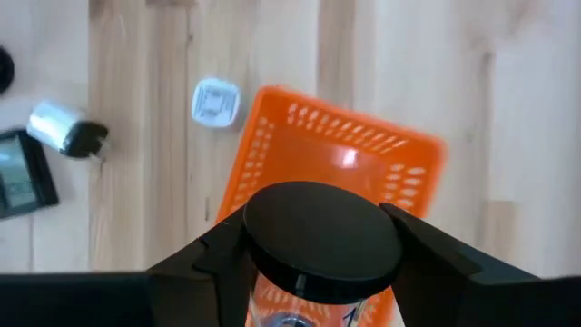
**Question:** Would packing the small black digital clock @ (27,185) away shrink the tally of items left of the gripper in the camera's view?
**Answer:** yes

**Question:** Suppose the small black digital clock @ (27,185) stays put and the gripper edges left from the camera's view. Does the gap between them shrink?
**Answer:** yes

